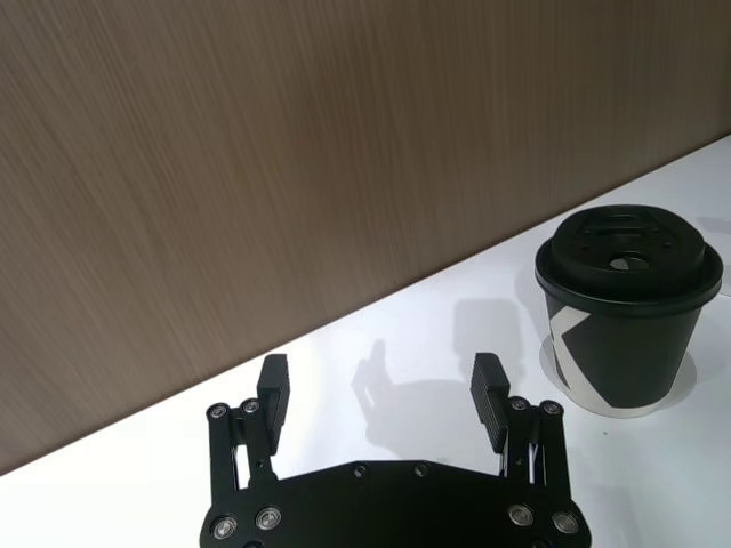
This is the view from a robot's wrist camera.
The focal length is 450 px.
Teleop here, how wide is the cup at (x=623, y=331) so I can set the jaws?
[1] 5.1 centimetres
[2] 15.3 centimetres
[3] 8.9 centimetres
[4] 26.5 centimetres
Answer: [3]
